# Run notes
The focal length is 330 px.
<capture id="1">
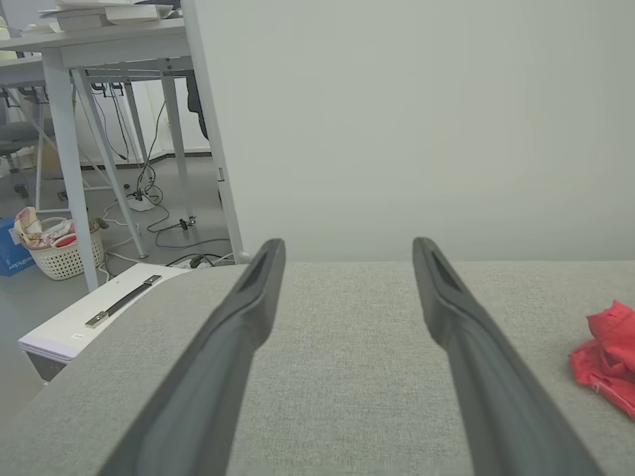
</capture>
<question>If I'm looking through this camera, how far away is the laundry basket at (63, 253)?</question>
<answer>around 120.4 cm</answer>
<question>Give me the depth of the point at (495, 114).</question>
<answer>around 54.2 cm</answer>
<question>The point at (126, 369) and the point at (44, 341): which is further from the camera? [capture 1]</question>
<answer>the point at (44, 341)</answer>
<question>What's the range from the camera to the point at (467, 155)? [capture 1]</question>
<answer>around 58.5 cm</answer>
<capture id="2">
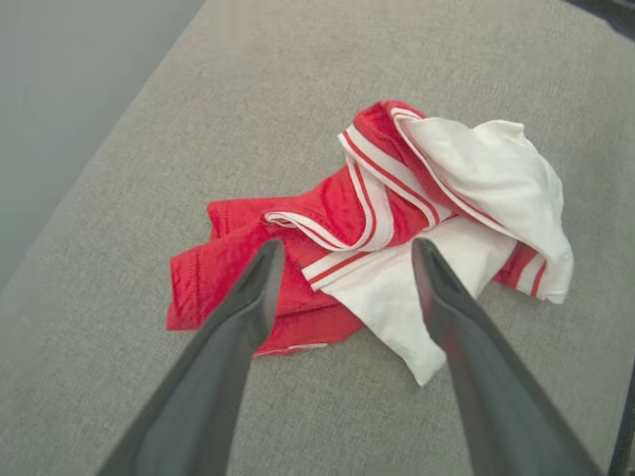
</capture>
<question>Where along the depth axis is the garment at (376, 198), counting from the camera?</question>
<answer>around 21.1 cm</answer>
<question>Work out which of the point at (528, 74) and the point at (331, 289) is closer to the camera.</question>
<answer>the point at (331, 289)</answer>
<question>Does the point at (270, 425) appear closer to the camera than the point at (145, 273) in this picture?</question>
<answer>yes</answer>
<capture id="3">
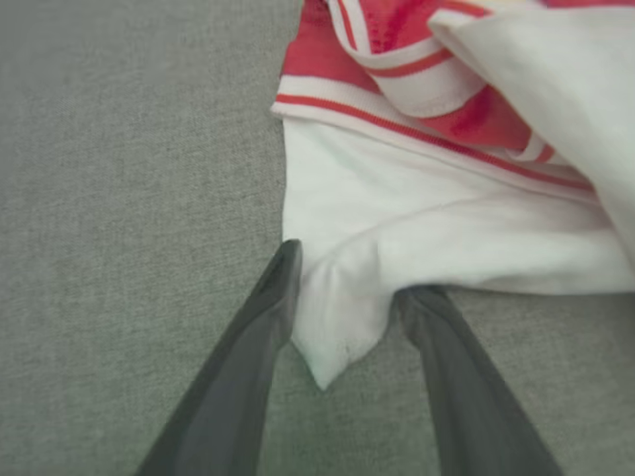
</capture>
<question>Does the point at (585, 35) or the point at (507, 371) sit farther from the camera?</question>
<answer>the point at (507, 371)</answer>
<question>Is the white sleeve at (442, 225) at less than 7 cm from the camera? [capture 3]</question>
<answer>no</answer>
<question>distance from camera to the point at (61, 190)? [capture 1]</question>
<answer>around 215.2 cm</answer>
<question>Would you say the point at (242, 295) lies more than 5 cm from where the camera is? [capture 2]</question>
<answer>yes</answer>
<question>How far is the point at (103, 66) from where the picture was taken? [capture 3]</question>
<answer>around 15.1 cm</answer>
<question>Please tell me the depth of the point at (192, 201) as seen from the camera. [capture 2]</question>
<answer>around 27.4 cm</answer>
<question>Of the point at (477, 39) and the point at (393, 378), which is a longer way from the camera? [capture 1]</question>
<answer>the point at (477, 39)</answer>
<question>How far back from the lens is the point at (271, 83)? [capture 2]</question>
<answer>around 30.2 cm</answer>
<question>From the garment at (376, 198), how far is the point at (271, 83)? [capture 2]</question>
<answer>around 17.1 cm</answer>
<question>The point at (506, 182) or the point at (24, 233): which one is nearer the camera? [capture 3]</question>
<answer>the point at (506, 182)</answer>
